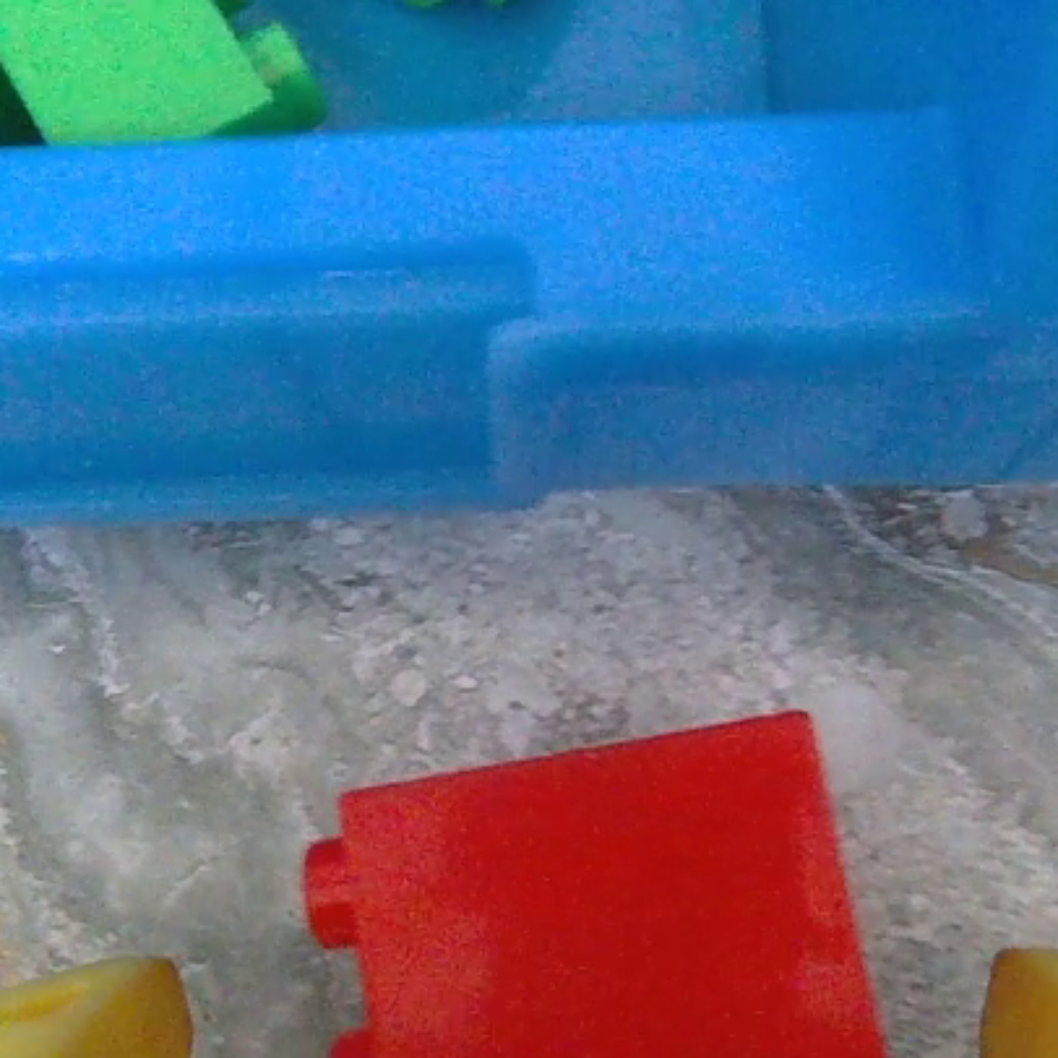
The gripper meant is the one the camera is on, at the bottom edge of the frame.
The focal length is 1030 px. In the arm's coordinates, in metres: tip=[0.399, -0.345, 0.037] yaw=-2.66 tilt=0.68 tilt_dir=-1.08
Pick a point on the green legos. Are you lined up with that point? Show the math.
Green legos: at (108, 69)
Going straight down, the gripper lands at: (579, 1011)
Offset right in the image ≈ -0.041 m
Offset up in the image ≈ 0.081 m
Image right, in the arm's axes = (cos(yaw), sin(yaw)) = (cos(-2.66), sin(-2.66)) = (-0.886, -0.463)
Image up, in the arm's axes = (-sin(yaw), cos(yaw)) = (0.463, -0.886)
Move = offset right * image right + offset up * image up = -0.041 * (-0.886, -0.463) + 0.081 * (0.463, -0.886) = (0.074, -0.053) m
New position = tip + move = (0.399, -0.345) + (0.074, -0.053) = (0.473, -0.398) m
Distance to move = sqrt(0.074^2 + (-0.053)^2) = 0.091 m
Lined up (within 0.02 m)? 0.091 >= 0.02, so no
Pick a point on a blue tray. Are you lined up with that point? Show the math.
Blue tray: at (241, 342)
Going straight down, the gripper lands at: (579, 1011)
Offset right in the image ≈ -0.021 m
Offset up in the image ≈ 0.046 m
Image right, in the arm's axes = (cos(yaw), sin(yaw)) = (cos(-2.66), sin(-2.66)) = (-0.886, -0.463)
Image up, in the arm's axes = (-sin(yaw), cos(yaw)) = (0.463, -0.886)
Move = offset right * image right + offset up * image up = -0.021 * (-0.886, -0.463) + 0.046 * (0.463, -0.886) = (0.040, -0.031) m
New position = tip + move = (0.399, -0.345) + (0.040, -0.031) = (0.439, -0.376) m
Distance to move = sqrt(0.040^2 + (-0.031)^2) = 0.051 m
Lined up (within 0.02 m)? 0.051 >= 0.02, so no
